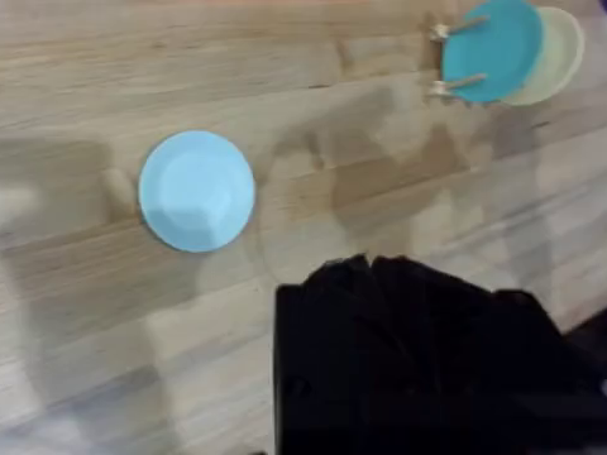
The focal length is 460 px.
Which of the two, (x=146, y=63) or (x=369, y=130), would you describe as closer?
(x=146, y=63)

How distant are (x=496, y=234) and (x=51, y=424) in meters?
0.602

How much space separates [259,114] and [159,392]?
29.1cm

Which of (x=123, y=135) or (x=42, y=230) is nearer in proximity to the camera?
(x=42, y=230)

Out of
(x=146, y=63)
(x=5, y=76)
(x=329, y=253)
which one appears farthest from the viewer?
(x=329, y=253)

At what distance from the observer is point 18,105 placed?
353 mm

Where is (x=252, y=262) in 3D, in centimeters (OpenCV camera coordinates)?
(-5.3, 3.6, 47.4)

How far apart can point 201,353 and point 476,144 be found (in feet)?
1.503

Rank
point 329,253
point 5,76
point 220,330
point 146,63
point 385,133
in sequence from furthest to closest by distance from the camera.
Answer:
point 385,133 > point 329,253 > point 220,330 > point 146,63 > point 5,76

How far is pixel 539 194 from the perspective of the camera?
0.735 m

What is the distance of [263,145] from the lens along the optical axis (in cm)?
47.5

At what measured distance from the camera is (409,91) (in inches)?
22.84

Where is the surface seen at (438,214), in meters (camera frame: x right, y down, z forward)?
(0.175, -0.017, 0.619)

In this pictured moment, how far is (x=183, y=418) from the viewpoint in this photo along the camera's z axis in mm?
440

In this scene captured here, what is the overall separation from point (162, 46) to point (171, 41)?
0.033ft

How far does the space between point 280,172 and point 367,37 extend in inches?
7.69

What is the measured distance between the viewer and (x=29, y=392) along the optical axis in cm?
36.5

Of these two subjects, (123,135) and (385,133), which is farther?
(385,133)

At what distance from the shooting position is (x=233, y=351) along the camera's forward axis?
46.7 centimetres

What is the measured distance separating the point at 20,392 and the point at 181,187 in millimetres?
220

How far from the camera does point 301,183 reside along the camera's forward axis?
0.502 m

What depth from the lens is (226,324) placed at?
46.2cm

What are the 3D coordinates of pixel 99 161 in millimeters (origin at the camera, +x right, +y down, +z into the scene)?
(-178, -58, 388)
